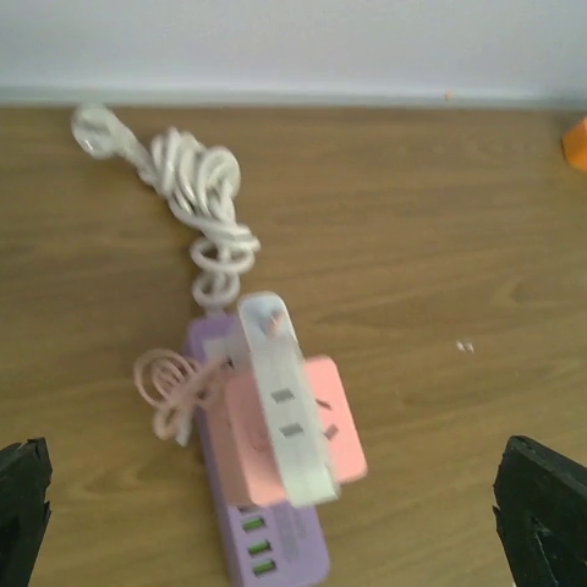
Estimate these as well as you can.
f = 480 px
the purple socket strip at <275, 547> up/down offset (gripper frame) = 16cm down
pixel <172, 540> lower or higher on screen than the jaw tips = lower
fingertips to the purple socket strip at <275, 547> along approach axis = 10cm
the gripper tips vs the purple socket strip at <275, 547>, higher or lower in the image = higher
